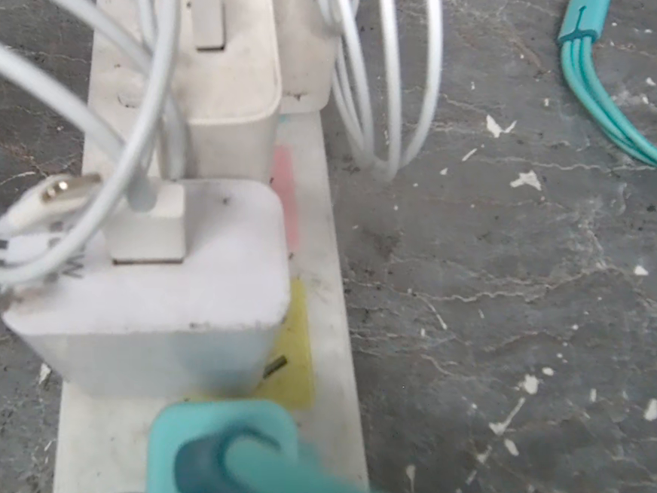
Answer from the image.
<question>What is the distance between the camera and the white charger near (164, 294) in metres? Digits only.</question>
<answer>0.082</answer>
<question>The white power strip near (87, 442) vs point (501, 459): is the first one nearer the camera?</question>
<answer>yep</answer>
<question>Is point (609, 468) further away from the camera than point (635, 41)?</question>
<answer>nope</answer>
<question>How far is point (612, 299) from where the picture was taken in metres? Digits only.</question>
<answer>0.195</answer>
<question>I'd like the distance from the camera to point (486, 326). Answer in metres. Digits only.</question>
<answer>0.183</answer>
